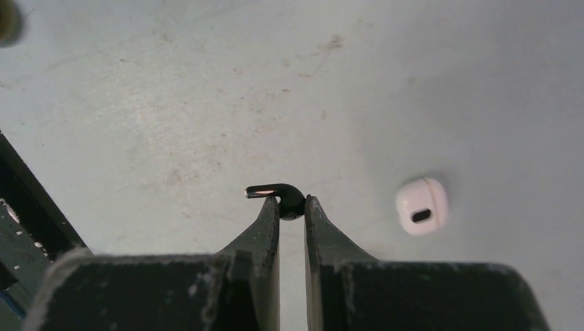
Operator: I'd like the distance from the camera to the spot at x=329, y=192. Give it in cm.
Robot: 27cm.
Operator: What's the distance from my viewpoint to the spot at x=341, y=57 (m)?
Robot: 0.23m.
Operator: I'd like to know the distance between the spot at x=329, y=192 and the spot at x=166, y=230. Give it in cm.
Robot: 16cm.
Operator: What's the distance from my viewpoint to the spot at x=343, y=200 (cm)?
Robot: 28cm.
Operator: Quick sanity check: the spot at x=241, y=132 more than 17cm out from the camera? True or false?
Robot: True.
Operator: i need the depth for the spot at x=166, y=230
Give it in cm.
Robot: 27cm.
